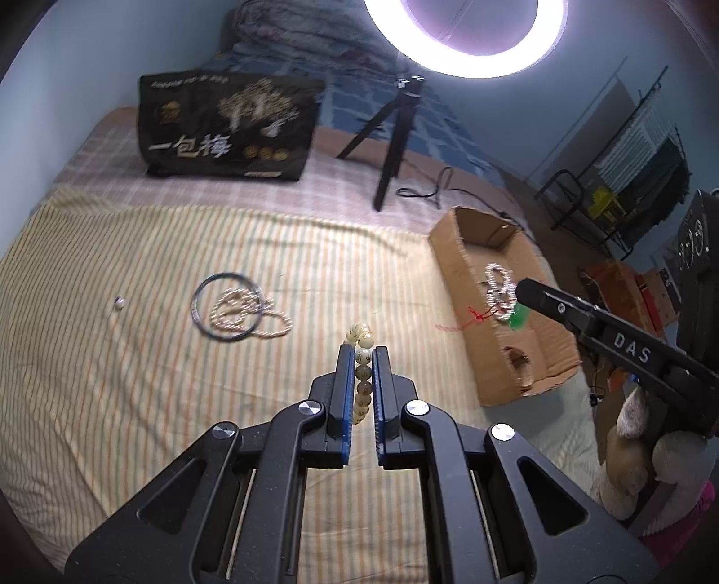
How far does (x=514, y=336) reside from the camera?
13.85 inches

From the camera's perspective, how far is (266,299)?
0.855ft

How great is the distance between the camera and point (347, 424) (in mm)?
71

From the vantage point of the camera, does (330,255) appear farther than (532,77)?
No

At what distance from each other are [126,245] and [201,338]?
144mm

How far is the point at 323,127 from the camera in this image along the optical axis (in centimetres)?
48.1

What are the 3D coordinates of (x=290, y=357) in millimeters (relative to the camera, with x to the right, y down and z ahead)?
(-64, 66, 239)

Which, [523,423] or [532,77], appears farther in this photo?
[532,77]

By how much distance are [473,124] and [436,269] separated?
1.71 meters

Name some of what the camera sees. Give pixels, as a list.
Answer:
- striped cloth (135, 404)
- pale round-beaded bracelet (361, 359)

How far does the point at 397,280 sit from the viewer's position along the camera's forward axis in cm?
33.3

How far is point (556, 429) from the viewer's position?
0.29 meters

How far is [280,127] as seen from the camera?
0.962ft

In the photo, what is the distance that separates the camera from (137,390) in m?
0.17

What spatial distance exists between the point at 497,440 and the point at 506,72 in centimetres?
40.9

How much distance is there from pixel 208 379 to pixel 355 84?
95.5 centimetres

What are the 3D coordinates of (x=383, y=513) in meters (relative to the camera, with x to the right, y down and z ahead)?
(0.021, 0.207, 0.186)

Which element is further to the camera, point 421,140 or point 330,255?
point 421,140
